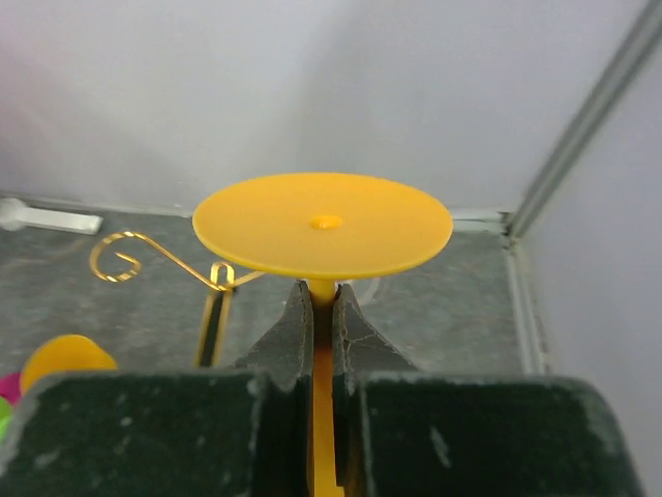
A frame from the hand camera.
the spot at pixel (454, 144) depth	59.0 centimeters
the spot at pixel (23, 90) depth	55.2 centimeters
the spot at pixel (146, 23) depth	45.6 centimeters
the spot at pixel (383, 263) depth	9.5 centimeters
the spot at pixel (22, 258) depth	71.7 centimeters
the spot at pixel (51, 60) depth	50.7 centimeters
